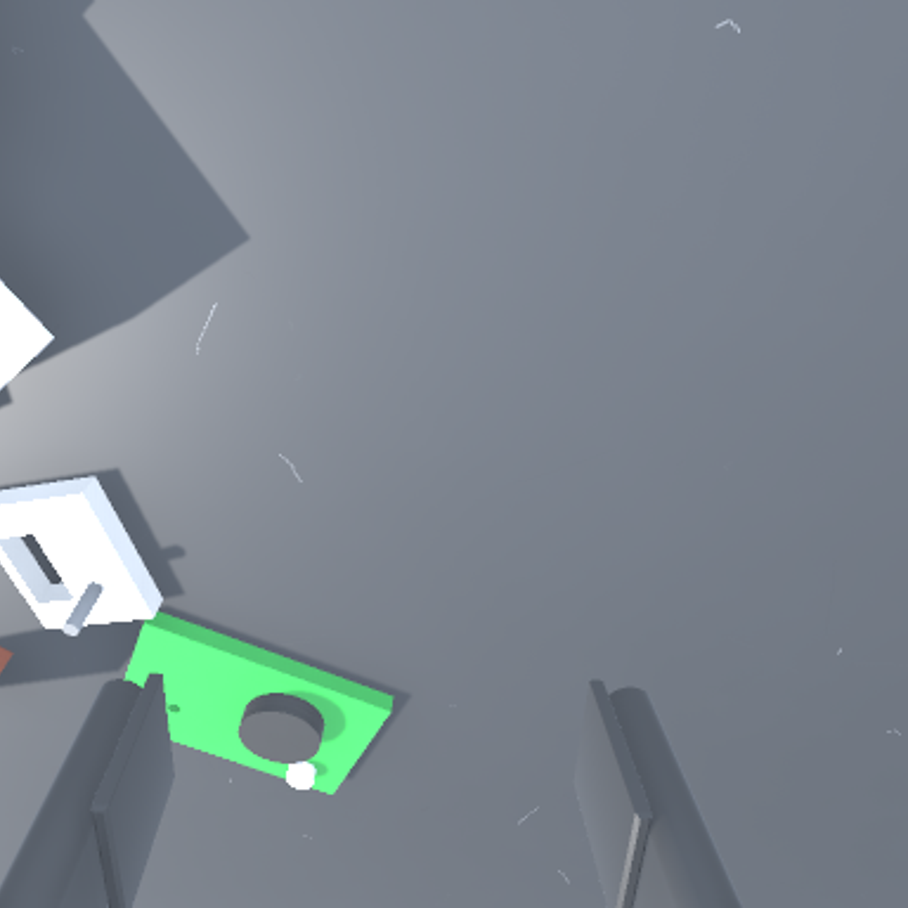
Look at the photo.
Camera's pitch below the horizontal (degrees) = 56°
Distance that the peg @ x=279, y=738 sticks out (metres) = 0.011 metres
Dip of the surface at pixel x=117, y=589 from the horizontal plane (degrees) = 0°
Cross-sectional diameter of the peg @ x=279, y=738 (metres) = 0.040 metres
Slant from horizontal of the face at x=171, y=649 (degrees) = 1°
